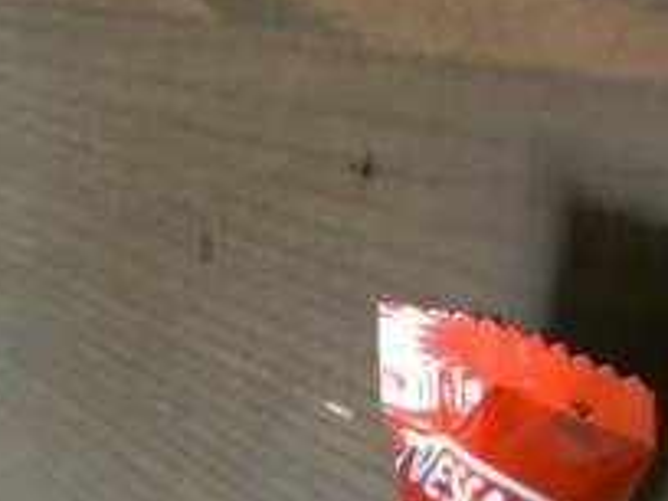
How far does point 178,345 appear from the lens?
183 mm

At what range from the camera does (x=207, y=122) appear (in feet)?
0.574

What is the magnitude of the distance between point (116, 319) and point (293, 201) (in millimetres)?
54

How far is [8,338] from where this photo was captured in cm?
22.7

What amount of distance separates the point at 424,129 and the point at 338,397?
41mm

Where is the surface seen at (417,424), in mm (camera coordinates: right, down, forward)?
(9, 19, 112)

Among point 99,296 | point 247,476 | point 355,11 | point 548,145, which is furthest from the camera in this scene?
point 99,296

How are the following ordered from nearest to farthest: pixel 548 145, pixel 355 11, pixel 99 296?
pixel 548 145 < pixel 355 11 < pixel 99 296

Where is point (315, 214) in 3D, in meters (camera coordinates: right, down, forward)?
(-0.002, -0.005, 0.158)

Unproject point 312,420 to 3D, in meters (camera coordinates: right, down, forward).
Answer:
(-0.003, 0.026, 0.160)

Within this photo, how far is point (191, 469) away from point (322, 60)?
7.4cm

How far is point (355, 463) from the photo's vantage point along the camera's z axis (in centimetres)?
15.4

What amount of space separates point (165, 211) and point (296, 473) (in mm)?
52

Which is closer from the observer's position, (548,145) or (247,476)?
(548,145)

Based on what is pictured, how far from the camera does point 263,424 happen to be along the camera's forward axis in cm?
16.8

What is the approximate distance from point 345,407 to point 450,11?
0.188 ft

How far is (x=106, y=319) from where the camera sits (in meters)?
0.199

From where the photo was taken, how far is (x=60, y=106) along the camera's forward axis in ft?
0.680

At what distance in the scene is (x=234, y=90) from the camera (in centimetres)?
17.0

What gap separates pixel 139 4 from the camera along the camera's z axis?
0.187m

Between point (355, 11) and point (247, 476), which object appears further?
point (247, 476)
